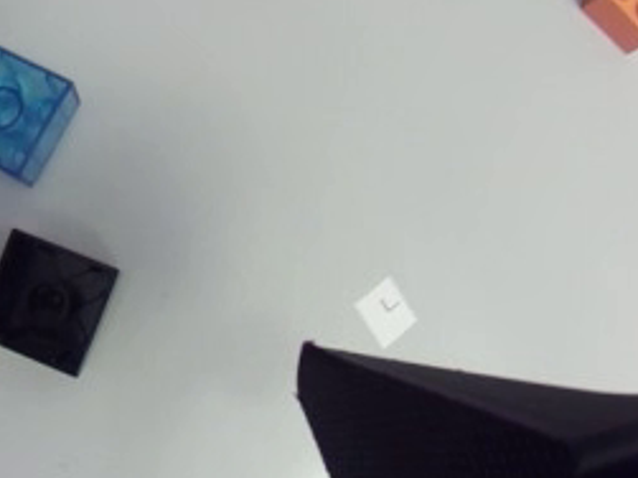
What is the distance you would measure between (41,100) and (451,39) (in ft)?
0.478

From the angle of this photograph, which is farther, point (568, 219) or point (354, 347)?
point (568, 219)

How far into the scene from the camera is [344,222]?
187 mm

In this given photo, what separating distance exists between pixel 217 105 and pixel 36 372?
4.00 inches

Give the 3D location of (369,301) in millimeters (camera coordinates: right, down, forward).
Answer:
(17, 20, 188)

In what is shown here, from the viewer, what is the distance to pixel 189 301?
6.77 inches

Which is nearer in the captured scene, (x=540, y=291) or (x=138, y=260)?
(x=138, y=260)

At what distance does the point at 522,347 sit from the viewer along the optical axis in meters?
0.204

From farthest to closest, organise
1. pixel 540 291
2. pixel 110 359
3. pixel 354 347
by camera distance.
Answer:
pixel 540 291 → pixel 354 347 → pixel 110 359

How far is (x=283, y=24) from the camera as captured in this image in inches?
7.35

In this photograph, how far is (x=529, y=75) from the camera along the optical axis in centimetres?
21.3

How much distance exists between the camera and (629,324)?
0.724 ft

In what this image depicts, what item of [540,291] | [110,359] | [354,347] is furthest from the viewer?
[540,291]

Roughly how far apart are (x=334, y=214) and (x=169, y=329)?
63 millimetres

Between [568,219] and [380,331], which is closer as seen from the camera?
[380,331]

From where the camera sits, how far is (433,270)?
0.639ft

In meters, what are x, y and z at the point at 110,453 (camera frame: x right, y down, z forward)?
(-0.061, 0.068, 0.162)

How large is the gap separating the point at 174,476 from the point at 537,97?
18.8 centimetres

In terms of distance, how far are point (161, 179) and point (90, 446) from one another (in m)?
0.087

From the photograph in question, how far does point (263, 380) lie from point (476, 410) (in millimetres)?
120

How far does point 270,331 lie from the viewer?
0.585 ft

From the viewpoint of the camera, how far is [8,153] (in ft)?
0.466

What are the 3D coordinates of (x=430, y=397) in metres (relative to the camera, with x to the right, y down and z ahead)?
(0.016, 0.020, 0.073)
